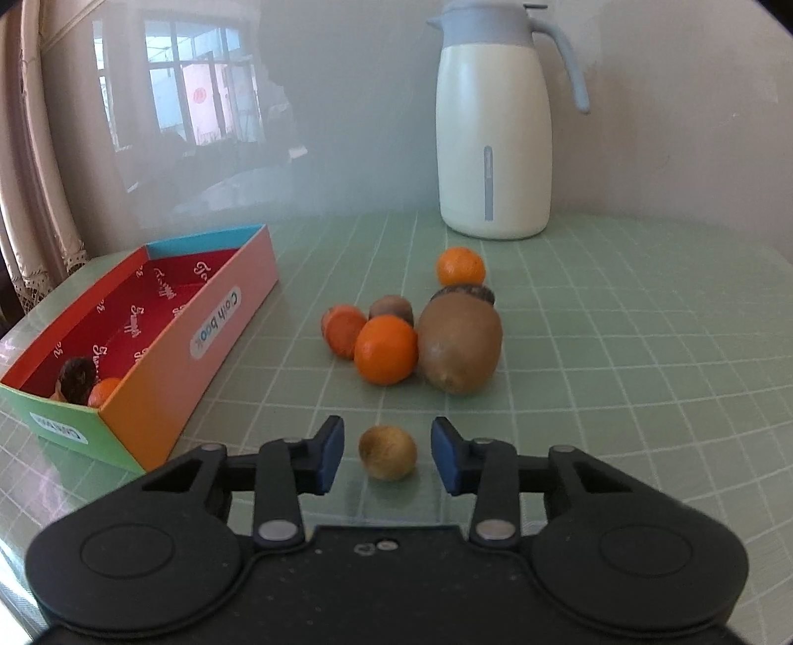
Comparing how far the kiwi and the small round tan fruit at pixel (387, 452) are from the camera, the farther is the kiwi.
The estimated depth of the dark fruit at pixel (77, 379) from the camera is 20 cm.
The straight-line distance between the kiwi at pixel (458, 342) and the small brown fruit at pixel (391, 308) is 6 cm.
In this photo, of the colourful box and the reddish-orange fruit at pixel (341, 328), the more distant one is the reddish-orange fruit.
